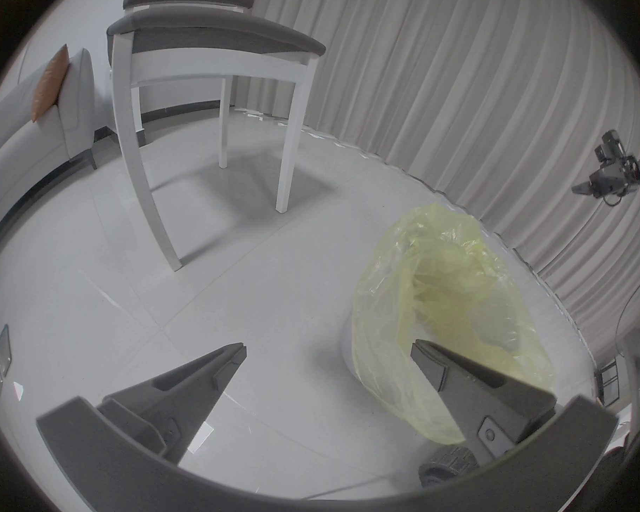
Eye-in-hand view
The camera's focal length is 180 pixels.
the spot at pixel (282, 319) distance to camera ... 0.342 m.
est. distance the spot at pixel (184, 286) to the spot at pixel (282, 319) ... 0.217 m.
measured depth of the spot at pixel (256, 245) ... 0.440 m.
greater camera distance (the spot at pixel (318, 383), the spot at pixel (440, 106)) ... The spot at pixel (440, 106).
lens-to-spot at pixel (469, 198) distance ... 1.016 m.
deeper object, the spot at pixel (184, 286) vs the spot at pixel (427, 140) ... The spot at pixel (427, 140).
